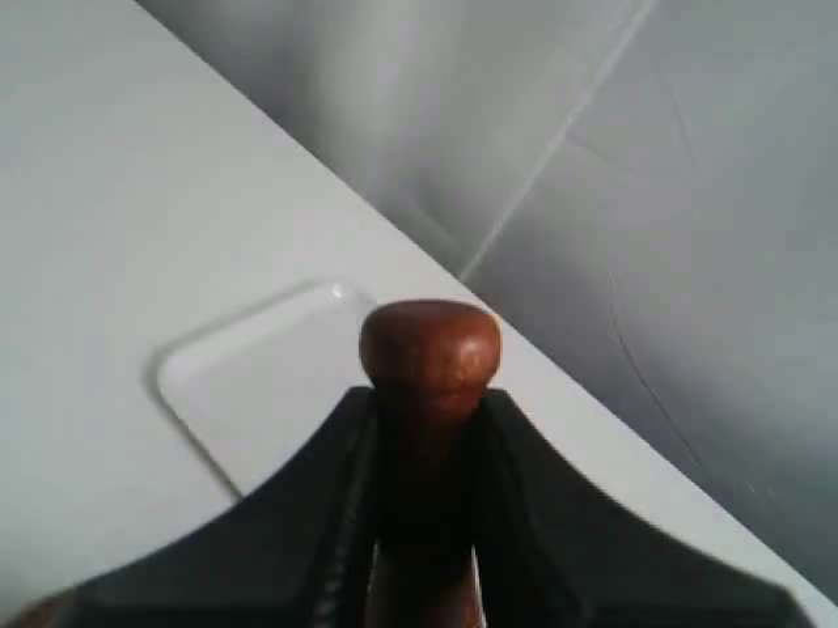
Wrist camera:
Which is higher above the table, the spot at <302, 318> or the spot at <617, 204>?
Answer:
It's the spot at <617, 204>.
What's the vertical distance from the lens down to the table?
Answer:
It's 38.4 cm up.
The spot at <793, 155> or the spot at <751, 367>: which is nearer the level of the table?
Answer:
The spot at <751, 367> is lower.
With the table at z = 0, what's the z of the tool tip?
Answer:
The drop is 28.5 cm.
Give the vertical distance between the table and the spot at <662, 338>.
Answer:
Its height is 3.3 cm.
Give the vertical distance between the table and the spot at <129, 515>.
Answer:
Its height is 0.0 cm.
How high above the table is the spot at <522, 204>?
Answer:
Its height is 5.6 cm.
